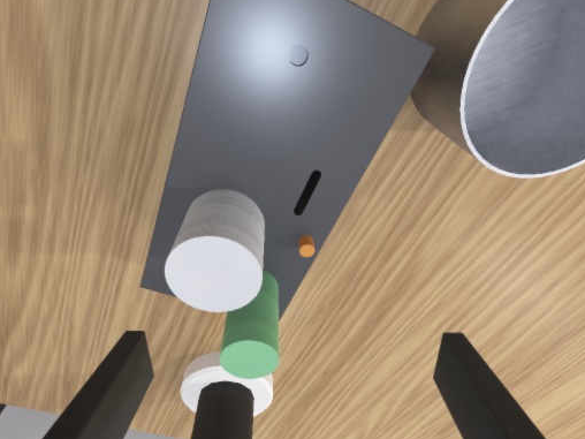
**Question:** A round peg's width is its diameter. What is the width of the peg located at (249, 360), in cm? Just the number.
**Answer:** 2.8

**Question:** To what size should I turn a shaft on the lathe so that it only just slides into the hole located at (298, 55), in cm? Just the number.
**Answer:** 0.8

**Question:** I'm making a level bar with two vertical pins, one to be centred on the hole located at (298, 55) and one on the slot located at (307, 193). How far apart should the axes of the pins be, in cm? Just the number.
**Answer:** 6.0

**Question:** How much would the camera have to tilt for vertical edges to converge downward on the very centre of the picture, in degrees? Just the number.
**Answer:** 29

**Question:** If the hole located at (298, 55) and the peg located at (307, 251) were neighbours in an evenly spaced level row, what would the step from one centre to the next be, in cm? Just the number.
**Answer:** 8.8

